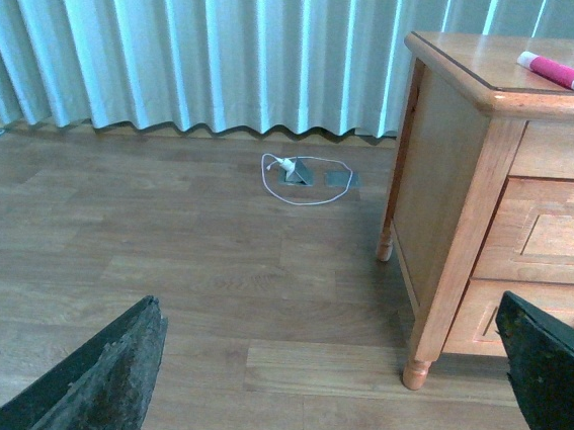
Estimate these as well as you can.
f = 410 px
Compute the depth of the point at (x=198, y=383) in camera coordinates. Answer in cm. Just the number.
69.9
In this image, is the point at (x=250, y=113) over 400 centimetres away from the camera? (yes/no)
no
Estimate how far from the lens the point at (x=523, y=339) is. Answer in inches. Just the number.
3.4
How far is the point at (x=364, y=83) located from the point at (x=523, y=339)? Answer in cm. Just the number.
171.7
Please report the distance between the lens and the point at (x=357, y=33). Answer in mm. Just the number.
1561
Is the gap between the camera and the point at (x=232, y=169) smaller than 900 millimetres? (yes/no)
no
